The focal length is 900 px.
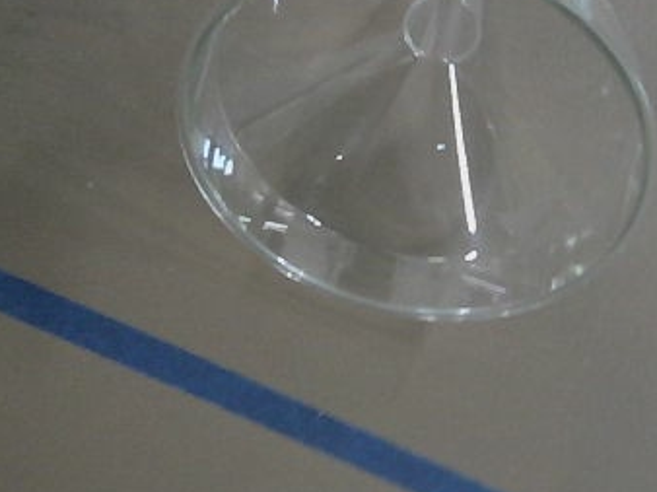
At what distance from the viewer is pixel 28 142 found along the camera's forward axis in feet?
0.750

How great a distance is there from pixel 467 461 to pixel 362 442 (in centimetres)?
3.1

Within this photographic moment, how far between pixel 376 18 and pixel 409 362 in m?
0.098

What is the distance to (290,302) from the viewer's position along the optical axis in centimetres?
24.2

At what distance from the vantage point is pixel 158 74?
239mm

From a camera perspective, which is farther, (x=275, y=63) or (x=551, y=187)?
(x=551, y=187)

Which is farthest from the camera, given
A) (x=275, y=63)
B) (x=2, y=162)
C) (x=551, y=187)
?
(x=551, y=187)

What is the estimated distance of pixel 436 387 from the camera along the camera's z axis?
25.1 centimetres

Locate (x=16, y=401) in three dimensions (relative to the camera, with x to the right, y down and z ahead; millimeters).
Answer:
(-72, 36, 221)

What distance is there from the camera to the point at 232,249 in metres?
0.239

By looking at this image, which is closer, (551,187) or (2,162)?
(2,162)

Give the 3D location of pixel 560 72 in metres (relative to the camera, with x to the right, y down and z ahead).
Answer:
(0.072, -0.054, 0.275)

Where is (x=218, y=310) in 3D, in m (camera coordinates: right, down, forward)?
(-0.028, 0.016, 0.237)

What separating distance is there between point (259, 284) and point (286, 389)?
28 millimetres

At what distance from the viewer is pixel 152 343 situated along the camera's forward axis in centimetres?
23.1

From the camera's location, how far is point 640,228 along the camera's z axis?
277 mm

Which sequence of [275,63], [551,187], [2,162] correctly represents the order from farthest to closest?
[551,187] → [275,63] → [2,162]

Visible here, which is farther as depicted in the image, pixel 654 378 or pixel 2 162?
pixel 654 378

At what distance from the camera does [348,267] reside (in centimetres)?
24.8

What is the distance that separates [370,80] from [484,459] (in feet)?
0.366

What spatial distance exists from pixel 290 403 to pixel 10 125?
0.098m

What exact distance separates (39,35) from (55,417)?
9.3 cm

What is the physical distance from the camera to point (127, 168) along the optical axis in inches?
9.23
